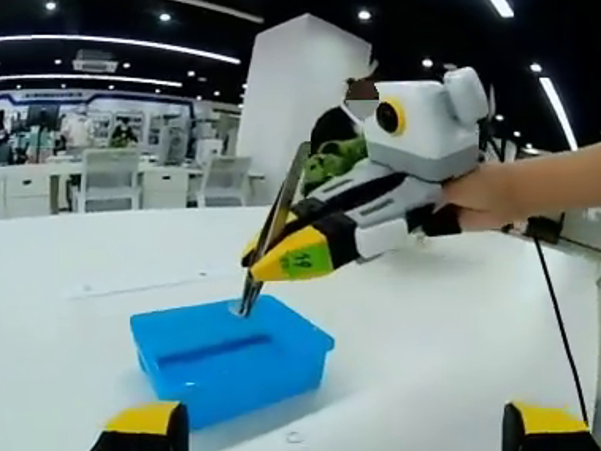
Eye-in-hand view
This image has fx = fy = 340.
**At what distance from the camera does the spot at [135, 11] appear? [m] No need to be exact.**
3.39

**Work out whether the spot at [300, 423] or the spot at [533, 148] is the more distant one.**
spot at [533, 148]

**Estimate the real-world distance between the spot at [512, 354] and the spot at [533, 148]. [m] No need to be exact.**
5.58

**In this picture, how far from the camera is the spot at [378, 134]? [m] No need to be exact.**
0.23

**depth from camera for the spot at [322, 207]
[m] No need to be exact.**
0.23

